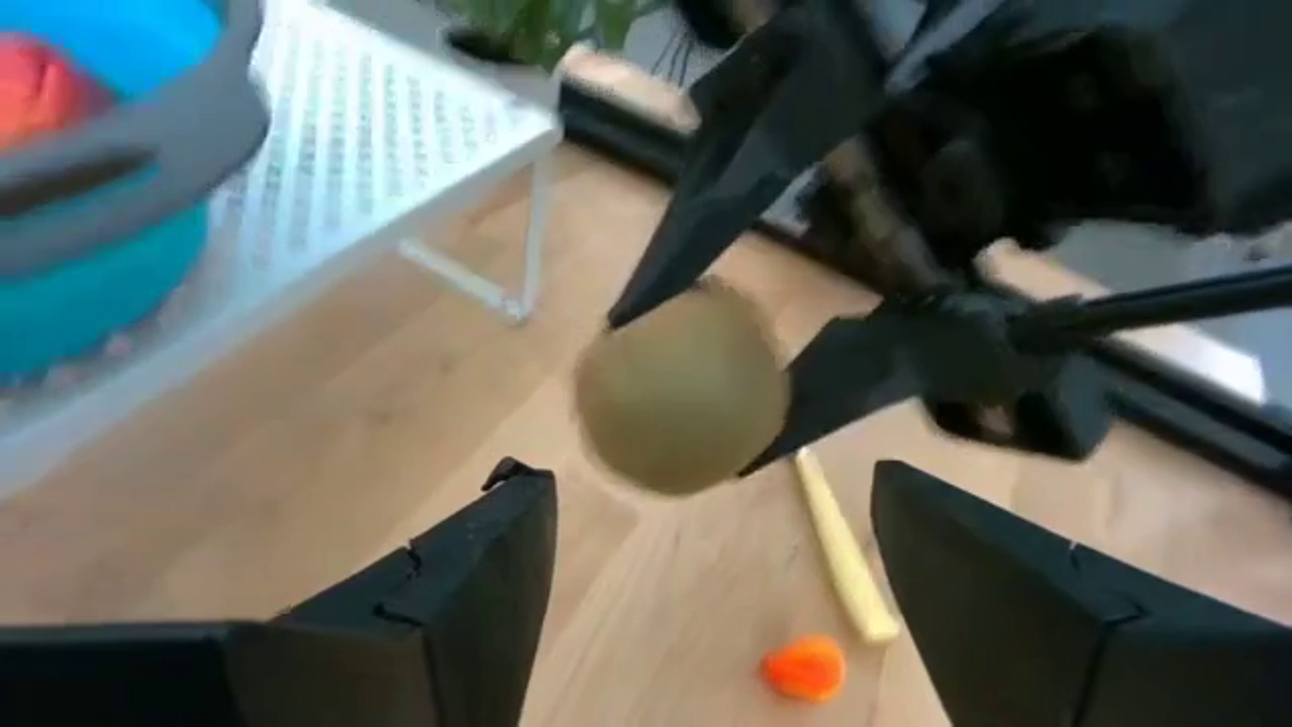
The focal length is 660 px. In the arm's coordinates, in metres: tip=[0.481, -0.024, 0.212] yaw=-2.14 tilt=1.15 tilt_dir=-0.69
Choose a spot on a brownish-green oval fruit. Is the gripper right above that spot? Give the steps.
Brownish-green oval fruit: at (679, 376)
Going straight down, the gripper lands: below the image
Error right in the image: about -0.004 m
Error up in the image: about 0.030 m
Image right, in the arm's axes = (cos(yaw), sin(yaw)) = (cos(-2.14), sin(-2.14)) = (-0.539, -0.842)
Image up, in the arm's axes = (-sin(yaw), cos(yaw)) = (0.842, -0.539)
Move = error right * image right + error up * image up = -0.004 * (-0.539, -0.842) + 0.030 * (0.842, -0.539) = (0.027, -0.013) m
Goal = tip + move = (0.481, -0.024) + (0.027, -0.013) = (0.508, -0.037) m
Distance to move = sqrt(0.027^2 + (-0.013)^2) = 0.030 m
Lined up (within 0.02 m)? 0.030 >= 0.02, so no
